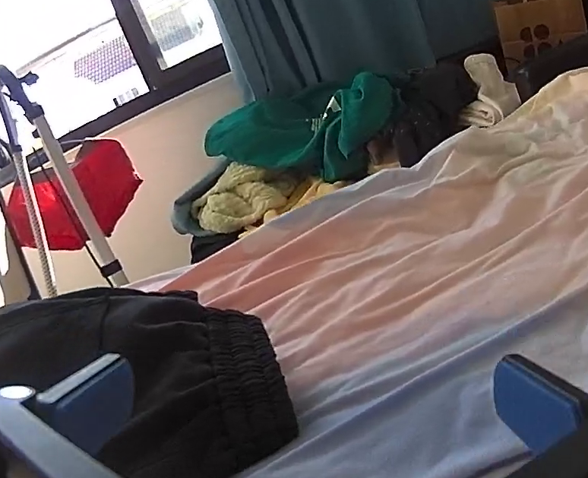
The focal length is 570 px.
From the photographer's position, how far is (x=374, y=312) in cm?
49.2

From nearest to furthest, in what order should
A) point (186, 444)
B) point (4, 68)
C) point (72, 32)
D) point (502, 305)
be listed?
1. point (186, 444)
2. point (502, 305)
3. point (4, 68)
4. point (72, 32)

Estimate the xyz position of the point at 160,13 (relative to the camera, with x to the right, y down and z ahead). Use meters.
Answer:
(-0.472, -0.787, 1.837)

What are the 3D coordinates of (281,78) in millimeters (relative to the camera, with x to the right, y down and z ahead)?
(-42, -506, 1741)

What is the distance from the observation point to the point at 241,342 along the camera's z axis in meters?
0.445

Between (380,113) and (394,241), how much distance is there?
33.48 inches

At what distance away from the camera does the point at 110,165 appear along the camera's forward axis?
4.883 ft

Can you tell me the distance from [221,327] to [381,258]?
19.6 centimetres

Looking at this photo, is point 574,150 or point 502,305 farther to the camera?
point 574,150

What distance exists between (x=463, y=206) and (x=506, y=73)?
123.0 centimetres

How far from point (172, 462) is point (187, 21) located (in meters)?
1.770

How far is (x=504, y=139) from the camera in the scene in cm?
68.6

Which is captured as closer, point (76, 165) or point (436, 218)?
point (436, 218)

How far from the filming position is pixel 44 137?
121.7cm

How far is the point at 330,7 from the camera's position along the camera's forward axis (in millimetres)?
1704

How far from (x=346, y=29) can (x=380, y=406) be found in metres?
1.581

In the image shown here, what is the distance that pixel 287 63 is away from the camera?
173.6 cm

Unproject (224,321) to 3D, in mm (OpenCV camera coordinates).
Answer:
(-59, 69, 474)

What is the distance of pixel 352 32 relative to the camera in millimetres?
1735

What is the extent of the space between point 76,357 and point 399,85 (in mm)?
1245

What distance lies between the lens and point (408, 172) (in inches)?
27.33

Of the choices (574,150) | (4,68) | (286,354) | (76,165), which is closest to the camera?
(286,354)
